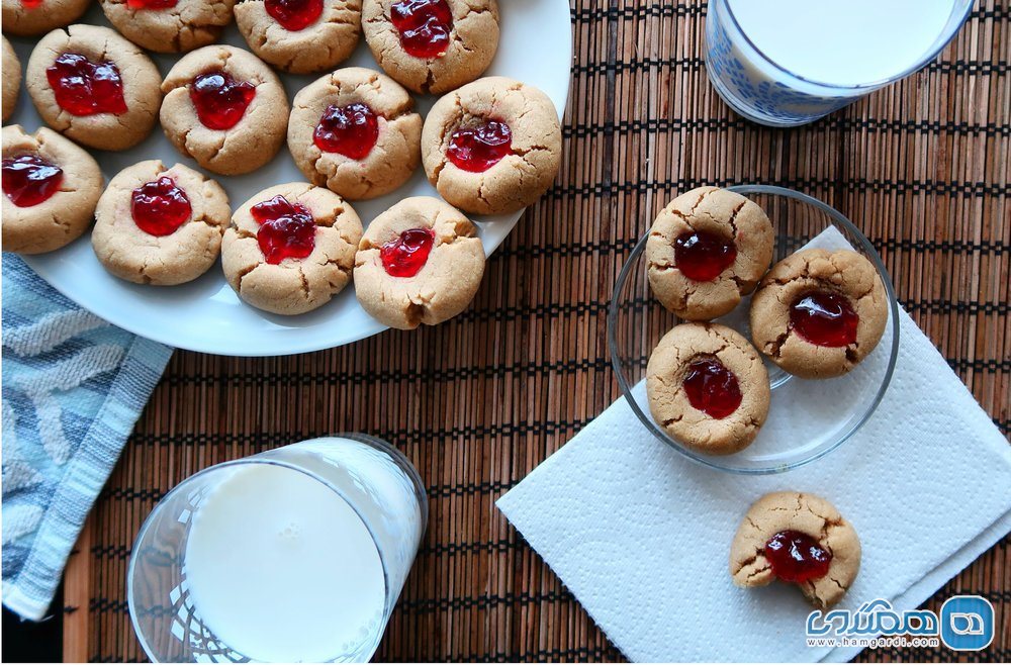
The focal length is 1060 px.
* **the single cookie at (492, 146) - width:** 1.8 inches.
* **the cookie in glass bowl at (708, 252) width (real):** 1.8 inches.
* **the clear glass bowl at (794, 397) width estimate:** 4.0 inches.
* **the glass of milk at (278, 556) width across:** 2.8 inches.
